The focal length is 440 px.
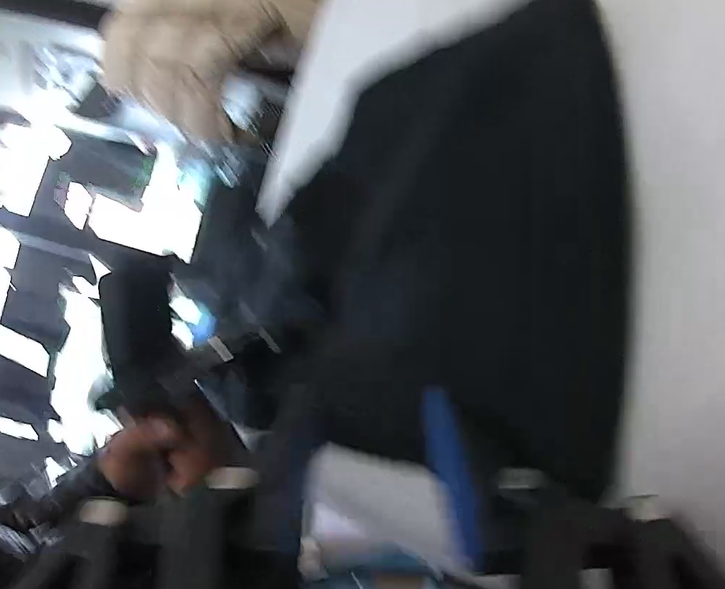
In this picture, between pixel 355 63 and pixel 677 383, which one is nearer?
pixel 677 383

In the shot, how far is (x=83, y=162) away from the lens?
6.854 ft

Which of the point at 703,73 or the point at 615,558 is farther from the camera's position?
the point at 703,73

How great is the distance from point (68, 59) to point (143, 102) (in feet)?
3.084

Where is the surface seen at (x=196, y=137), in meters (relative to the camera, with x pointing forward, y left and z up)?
(1.291, 0.534, 0.499)

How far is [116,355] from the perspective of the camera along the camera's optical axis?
1.015ft

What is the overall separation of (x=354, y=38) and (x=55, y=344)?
2327mm

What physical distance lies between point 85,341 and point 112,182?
90.0cm

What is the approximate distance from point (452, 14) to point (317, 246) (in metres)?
0.220

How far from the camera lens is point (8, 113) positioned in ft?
4.631

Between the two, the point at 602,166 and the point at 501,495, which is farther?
the point at 602,166

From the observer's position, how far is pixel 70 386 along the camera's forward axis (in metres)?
2.030

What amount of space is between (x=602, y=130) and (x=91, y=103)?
252.4 cm

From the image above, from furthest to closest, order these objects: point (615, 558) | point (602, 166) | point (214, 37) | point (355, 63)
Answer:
1. point (214, 37)
2. point (355, 63)
3. point (602, 166)
4. point (615, 558)

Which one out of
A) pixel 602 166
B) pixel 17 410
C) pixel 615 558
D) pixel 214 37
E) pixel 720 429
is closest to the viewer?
pixel 615 558

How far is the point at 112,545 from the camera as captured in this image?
0.213 feet

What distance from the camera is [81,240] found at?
1.209 meters

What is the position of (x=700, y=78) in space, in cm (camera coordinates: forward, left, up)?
(11.4, -12.5, 7.9)

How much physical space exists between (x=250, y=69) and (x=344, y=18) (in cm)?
98.1

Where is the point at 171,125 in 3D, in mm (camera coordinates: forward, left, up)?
(1268, 621, 539)

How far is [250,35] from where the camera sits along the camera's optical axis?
4.035 ft

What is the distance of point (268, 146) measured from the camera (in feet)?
5.297

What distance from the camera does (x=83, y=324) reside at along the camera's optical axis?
6.920ft
